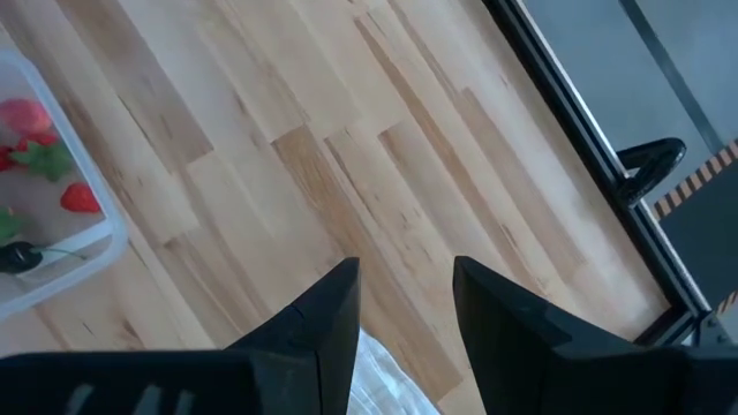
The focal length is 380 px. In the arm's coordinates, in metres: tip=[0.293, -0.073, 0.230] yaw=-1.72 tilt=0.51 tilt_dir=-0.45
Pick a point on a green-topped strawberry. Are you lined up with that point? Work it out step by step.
Green-topped strawberry: at (42, 155)
Where the gripper would land: (343, 262)
Error right in the picture ≈ -0.232 m
Error up in the picture ≈ 0.080 m
Picture right, in the arm's axes = (cos(yaw), sin(yaw)) = (cos(-1.72), sin(-1.72)) = (-0.149, -0.989)
Picture up, in the arm's axes = (-sin(yaw), cos(yaw)) = (0.989, -0.149)
Move = error right * picture right + error up * picture up = -0.232 * (-0.149, -0.989) + 0.080 * (0.989, -0.149) = (0.114, 0.218) m
Goal = tip + move = (0.293, -0.073) + (0.114, 0.218) = (0.407, 0.145) m
Length of the move = sqrt(0.114^2 + 0.218^2) = 0.246 m
Lined up (within 0.02 m)? 0.246 >= 0.02, so no
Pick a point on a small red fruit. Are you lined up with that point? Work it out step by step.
Small red fruit: at (77, 201)
Where the gripper would land: (343, 262)
Error right in the picture ≈ -0.213 m
Error up in the picture ≈ 0.048 m
Picture right, in the arm's axes = (cos(yaw), sin(yaw)) = (cos(-1.72), sin(-1.72)) = (-0.149, -0.989)
Picture up, in the arm's axes = (-sin(yaw), cos(yaw)) = (0.989, -0.149)
Move = error right * picture right + error up * picture up = -0.213 * (-0.149, -0.989) + 0.048 * (0.989, -0.149) = (0.079, 0.204) m
Goal = tip + move = (0.293, -0.073) + (0.079, 0.204) = (0.372, 0.131) m
Length of the move = sqrt(0.079^2 + 0.204^2) = 0.219 m
Lined up (within 0.02 m)? 0.219 >= 0.02, so no
